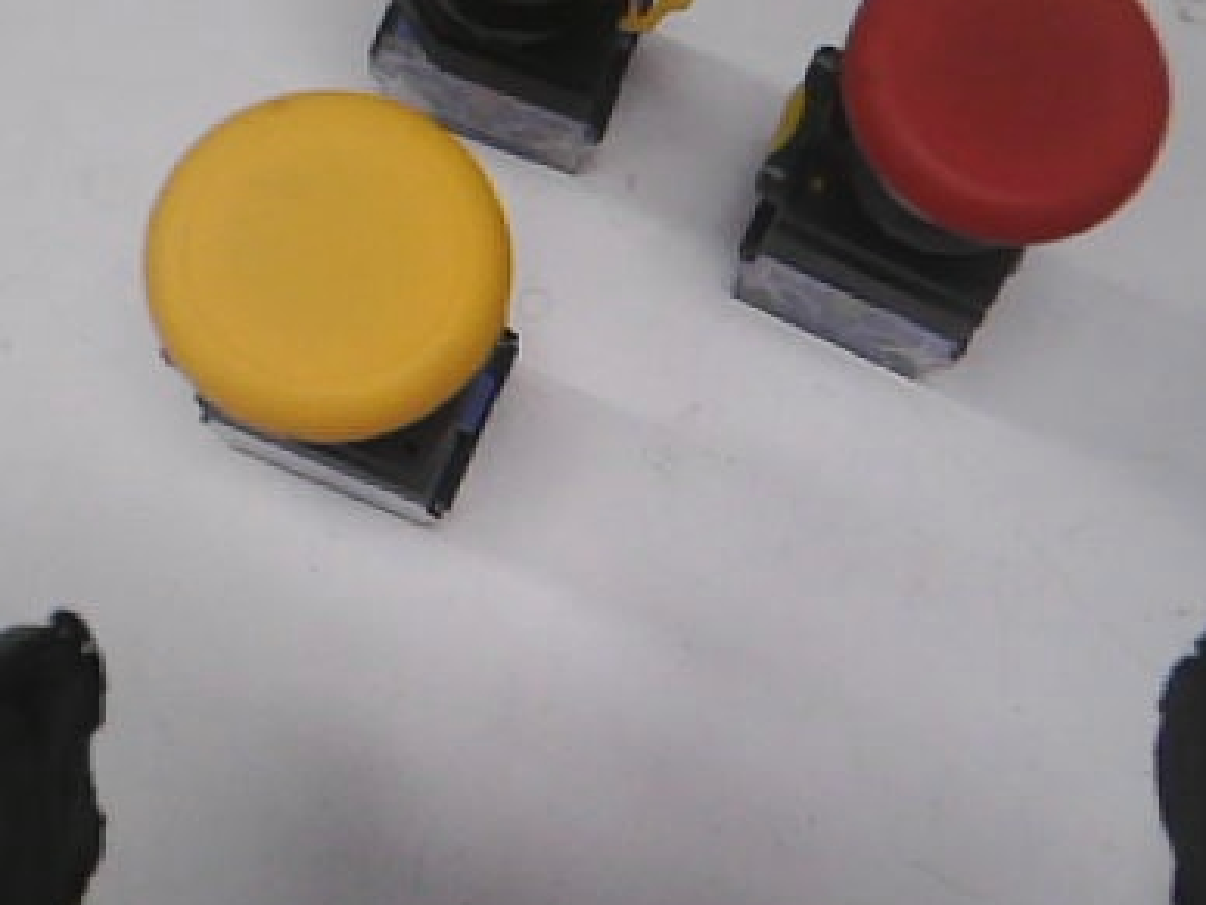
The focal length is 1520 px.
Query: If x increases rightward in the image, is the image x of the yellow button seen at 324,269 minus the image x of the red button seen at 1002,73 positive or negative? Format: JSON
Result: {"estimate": "negative"}
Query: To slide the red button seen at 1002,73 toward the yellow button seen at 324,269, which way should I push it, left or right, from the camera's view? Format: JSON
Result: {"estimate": "left"}
